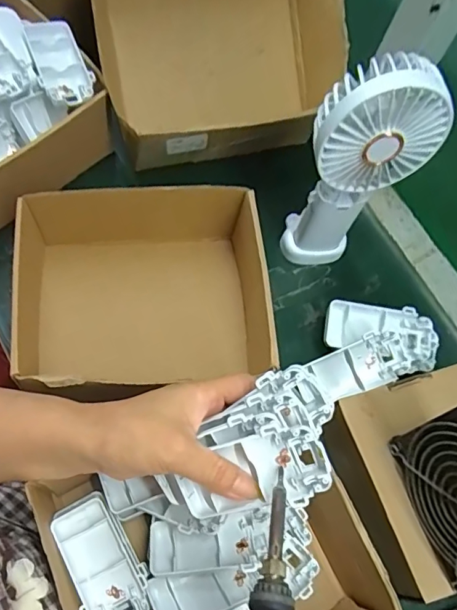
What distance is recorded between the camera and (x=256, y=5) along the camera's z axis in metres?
0.58

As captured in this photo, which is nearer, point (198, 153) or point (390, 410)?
point (390, 410)

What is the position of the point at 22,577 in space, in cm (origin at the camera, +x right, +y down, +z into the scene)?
(-12.6, 16.7, 24.3)

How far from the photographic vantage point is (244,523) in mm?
341

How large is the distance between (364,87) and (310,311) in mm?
192

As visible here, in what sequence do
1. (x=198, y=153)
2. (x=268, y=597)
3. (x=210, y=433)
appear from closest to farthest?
(x=268, y=597), (x=210, y=433), (x=198, y=153)

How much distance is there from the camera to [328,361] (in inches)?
17.28

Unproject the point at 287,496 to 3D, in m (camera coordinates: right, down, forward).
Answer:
(0.034, 0.117, 0.272)

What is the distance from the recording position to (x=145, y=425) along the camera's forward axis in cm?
27.3

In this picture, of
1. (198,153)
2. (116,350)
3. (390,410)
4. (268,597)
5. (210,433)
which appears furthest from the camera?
(198,153)

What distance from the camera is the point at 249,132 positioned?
1.720 ft

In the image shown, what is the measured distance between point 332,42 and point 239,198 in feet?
0.68

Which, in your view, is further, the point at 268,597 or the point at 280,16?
the point at 280,16

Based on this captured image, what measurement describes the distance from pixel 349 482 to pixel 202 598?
0.15 meters

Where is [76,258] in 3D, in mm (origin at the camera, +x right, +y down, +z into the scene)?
(-155, -40, 474)

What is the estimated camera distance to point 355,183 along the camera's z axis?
42.3 cm

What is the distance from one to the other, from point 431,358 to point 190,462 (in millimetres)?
293

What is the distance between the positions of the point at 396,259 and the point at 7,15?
0.45 meters

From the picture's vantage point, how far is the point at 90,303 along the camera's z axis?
0.47m

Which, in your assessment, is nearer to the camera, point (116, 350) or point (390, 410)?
point (390, 410)

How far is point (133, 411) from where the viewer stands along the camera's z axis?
0.28m

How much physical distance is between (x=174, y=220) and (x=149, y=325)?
103mm

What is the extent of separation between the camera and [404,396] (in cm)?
40.5
